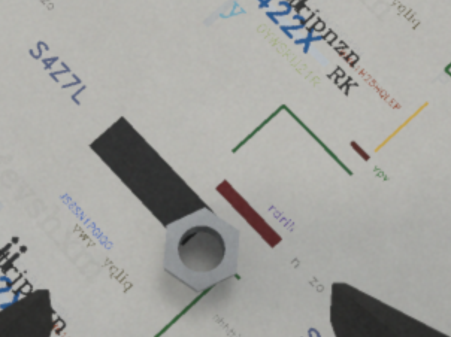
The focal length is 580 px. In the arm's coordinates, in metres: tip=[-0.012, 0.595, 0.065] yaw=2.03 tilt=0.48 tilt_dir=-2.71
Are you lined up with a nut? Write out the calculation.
Nut: at (208, 227)
Going straight down, the gripper lands at: (188, 312)
Error right in the image ≈ 0.010 m
Error up in the image ≈ 0.036 m
Image right, in the arm's axes = (cos(yaw), sin(yaw)) = (cos(2.03), sin(2.03)) = (-0.443, 0.896)
Image up, in the arm's axes = (-sin(yaw), cos(yaw)) = (-0.896, -0.443)
Move = error right × image right + error up × image up = 0.010 × (-0.443, 0.896) + 0.036 × (-0.896, -0.443) = (-0.037, -0.007) m
New position = tip + move = (-0.012, 0.595) + (-0.037, -0.007) = (-0.049, 0.588) m
Distance to move = √((-0.037)² + (-0.007)²) = 0.038 m
Lined up (within 0.02 m)? 0.038 ≥ 0.02, so no
